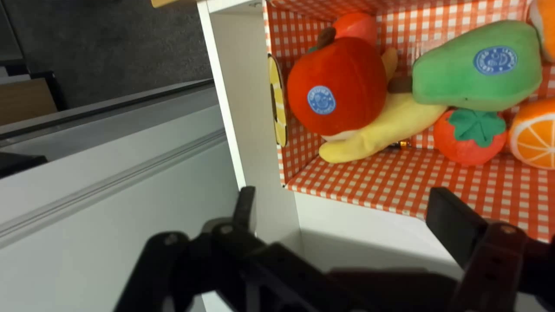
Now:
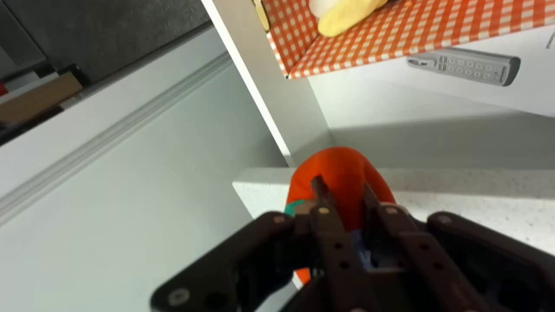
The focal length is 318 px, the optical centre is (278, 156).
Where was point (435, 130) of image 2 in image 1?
[402, 259]
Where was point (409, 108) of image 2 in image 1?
[382, 233]
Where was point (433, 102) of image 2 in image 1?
[405, 234]
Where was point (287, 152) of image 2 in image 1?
hidden
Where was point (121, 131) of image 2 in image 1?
[97, 191]
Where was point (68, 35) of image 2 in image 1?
[55, 44]
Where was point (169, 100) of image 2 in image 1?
[156, 166]
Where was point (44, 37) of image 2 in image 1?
[28, 37]
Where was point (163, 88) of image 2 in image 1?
[153, 153]
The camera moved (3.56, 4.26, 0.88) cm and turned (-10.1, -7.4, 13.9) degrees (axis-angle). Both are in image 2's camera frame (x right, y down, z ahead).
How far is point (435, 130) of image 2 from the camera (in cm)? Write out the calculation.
In image 1: (402, 259)
Lens distortion: small
Without the rotation = (402, 259) rotated by (10.1, 7.4, -13.9) degrees = (462, 167)
Disparity in y = 167 - 130 = 37 px
Pixels from centre = 167 - 156 = 11 px
Depth = (focal length · move down - pixels from centre · move ahead) / disparity = (318 · 4.26 - 11 · 0.88) / 37 = (1354.68 - 9.68) / 37 = 1345 / 37 = 36.4 cm
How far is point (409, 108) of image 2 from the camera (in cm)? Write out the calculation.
In image 1: (382, 233)
Lens distortion: small
Without the rotation = (382, 233) rotated by (10.1, 7.4, -13.9) degrees = (436, 146)
Disparity in y = 146 - 108 = 38 px
Pixels from centre = 146 - 156 = -10 px
Depth = (focal length · move down - pixels from centre · move ahead) / disparity = (318 · 4.26 - (-10) · 0.88) / 38 = (1354.68 - (-8.8)) / 38 = 1363.48 / 38 = 35.9 cm
